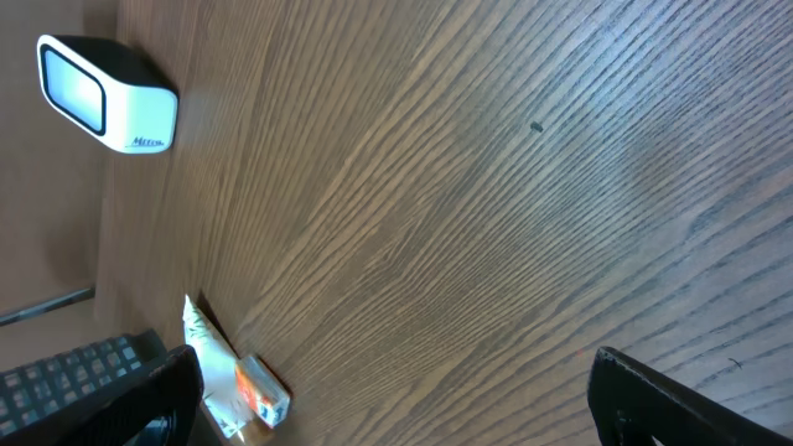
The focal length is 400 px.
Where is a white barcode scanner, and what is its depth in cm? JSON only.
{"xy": [103, 88], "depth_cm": 40.1}
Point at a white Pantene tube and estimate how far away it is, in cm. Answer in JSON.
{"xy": [224, 402], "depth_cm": 48.6}
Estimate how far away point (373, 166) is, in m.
0.290
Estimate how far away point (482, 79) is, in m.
0.222
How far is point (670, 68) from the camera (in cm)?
16.9
